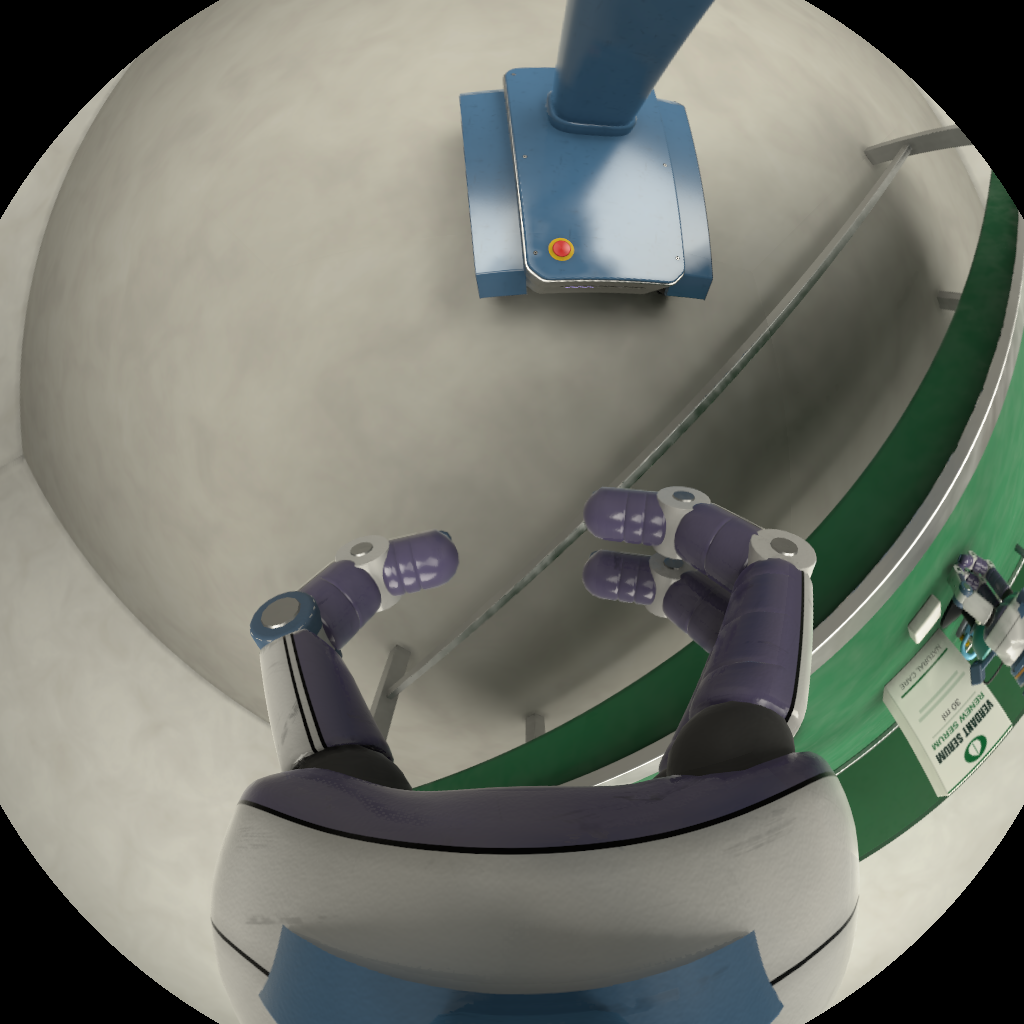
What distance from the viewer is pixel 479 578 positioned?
3.858 ft

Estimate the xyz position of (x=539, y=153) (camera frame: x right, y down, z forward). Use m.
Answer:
(0.052, -0.676, 0.425)

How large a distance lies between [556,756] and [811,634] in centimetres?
38.6

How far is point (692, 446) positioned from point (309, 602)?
1.08 meters

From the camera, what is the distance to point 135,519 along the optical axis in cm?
111.2

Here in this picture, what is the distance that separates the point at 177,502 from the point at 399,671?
1.23 m

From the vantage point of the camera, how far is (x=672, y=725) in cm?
25.6

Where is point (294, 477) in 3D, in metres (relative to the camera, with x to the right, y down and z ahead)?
(-0.716, -0.114, 1.017)

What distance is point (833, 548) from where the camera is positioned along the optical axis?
21.8 cm

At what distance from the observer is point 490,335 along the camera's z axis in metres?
0.84

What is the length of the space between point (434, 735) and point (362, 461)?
5.156 feet

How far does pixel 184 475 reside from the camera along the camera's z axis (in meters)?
1.01

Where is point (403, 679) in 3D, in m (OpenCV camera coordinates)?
(-0.369, 0.570, 1.081)

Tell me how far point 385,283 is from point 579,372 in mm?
577

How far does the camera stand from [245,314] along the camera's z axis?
30.25 inches

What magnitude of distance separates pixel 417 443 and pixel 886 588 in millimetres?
1013

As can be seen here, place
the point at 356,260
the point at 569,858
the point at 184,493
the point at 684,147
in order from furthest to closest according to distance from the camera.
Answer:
the point at 184,493 → the point at 356,260 → the point at 684,147 → the point at 569,858

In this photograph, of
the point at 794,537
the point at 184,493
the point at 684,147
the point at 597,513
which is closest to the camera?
the point at 794,537

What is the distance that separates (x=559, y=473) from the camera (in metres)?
1.01

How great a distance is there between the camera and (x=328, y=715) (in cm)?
5.0

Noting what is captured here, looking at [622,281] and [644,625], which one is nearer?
[622,281]

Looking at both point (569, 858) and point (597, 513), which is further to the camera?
point (597, 513)

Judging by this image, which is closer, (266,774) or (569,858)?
(569,858)
